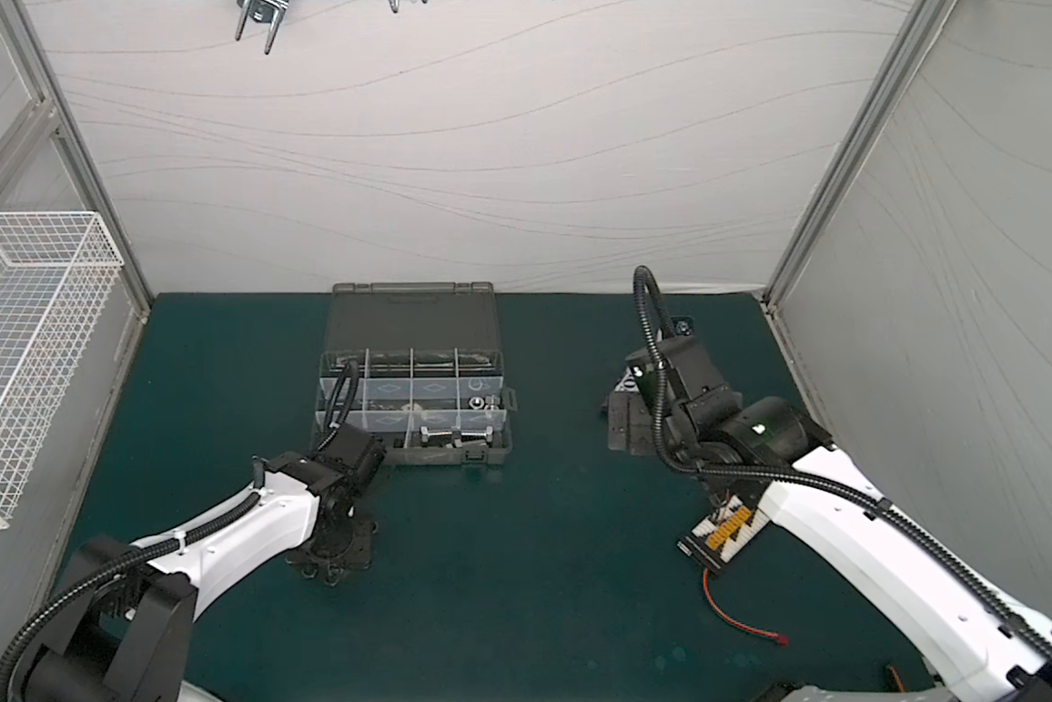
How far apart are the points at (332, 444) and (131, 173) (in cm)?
63.7
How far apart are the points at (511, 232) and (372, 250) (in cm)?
25.1
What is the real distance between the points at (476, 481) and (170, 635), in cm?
62.9
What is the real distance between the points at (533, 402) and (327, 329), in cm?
38.5
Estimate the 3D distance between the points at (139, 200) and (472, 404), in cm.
64.7
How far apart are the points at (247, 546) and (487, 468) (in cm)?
54.5
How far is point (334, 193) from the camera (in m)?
1.10
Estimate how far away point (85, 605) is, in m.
0.45
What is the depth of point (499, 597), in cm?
89.3
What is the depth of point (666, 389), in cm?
58.6
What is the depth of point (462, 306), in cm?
125.1
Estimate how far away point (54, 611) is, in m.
0.42
